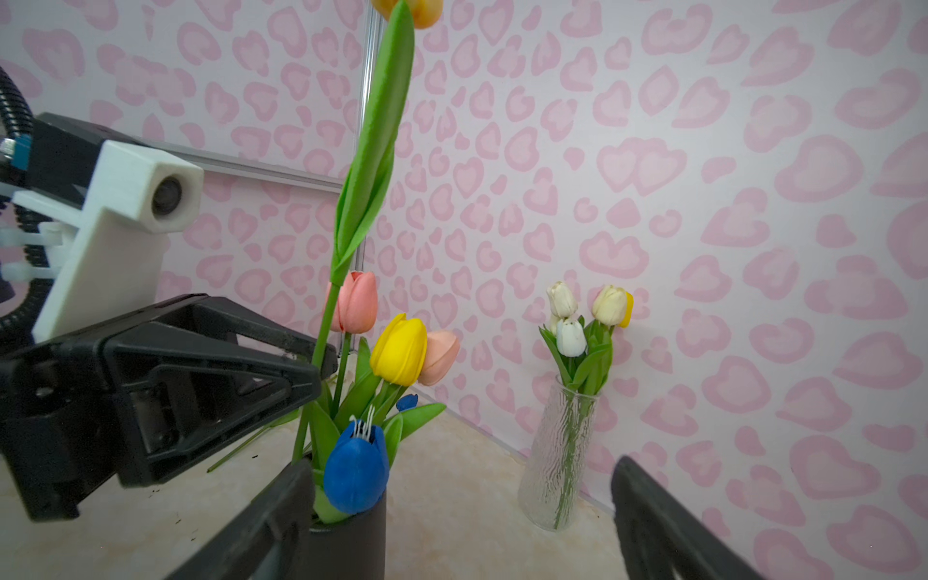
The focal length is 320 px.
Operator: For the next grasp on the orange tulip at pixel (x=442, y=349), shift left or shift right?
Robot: left
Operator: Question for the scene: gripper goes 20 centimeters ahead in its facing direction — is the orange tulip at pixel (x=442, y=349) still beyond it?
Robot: no
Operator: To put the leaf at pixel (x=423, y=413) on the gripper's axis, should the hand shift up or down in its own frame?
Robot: down
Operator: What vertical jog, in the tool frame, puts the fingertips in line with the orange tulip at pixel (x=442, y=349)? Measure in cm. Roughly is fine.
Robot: down: 6 centimeters
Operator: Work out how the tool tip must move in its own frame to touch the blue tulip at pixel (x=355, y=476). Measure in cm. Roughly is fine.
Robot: left: 5 centimeters; down: 6 centimeters; forward: 4 centimeters
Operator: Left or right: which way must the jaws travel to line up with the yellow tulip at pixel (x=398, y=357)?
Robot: left
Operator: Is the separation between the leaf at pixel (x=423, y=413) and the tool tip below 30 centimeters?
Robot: yes
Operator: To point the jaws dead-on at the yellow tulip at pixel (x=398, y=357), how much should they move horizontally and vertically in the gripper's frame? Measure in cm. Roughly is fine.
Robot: left: 4 centimeters; down: 4 centimeters
